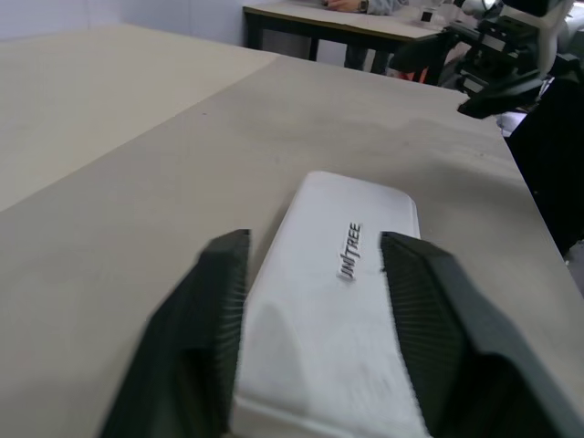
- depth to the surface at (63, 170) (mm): 277
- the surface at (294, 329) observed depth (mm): 141
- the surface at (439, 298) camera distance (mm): 67
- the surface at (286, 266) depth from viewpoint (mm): 175
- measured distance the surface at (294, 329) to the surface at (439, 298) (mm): 84
